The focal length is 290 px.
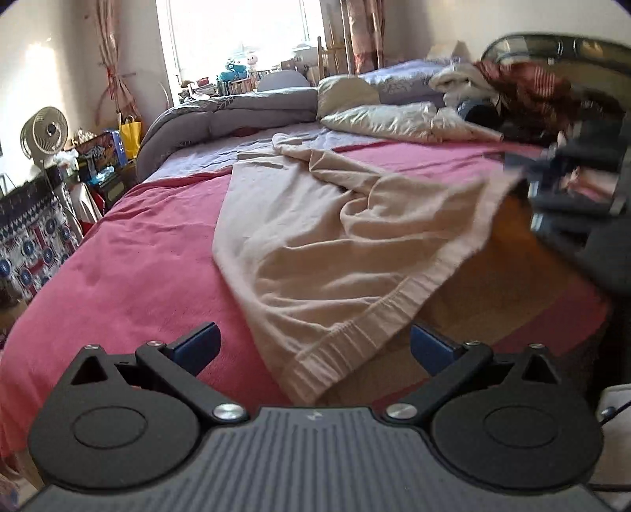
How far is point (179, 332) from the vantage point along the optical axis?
198 millimetres

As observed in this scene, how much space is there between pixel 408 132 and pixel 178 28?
3.02 m

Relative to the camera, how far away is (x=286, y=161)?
571 mm

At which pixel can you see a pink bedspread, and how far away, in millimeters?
(130, 260), 291 millimeters

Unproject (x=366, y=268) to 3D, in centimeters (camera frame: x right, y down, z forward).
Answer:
(3.5, 0.8, 21.0)

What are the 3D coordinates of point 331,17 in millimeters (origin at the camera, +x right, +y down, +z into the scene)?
(112, -2105, 1963)

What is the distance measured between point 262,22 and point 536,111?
2.86 meters

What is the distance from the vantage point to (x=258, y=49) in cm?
249.3

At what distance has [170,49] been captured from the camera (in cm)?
198.2

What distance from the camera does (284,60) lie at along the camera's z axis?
233.7 centimetres

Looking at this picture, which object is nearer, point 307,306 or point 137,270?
point 307,306

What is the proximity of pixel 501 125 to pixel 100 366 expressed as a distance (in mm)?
973

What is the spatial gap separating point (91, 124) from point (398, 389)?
112.76 inches

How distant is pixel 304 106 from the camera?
3.527 feet

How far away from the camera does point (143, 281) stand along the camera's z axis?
25.6 cm

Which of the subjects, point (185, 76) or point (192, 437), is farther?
point (185, 76)

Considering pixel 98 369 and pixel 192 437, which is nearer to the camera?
pixel 192 437

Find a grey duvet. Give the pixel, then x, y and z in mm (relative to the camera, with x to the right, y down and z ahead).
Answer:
[237, 114], at (-315, -550, 1019)

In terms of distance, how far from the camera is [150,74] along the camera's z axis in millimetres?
1835

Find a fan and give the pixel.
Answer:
(43, 134)
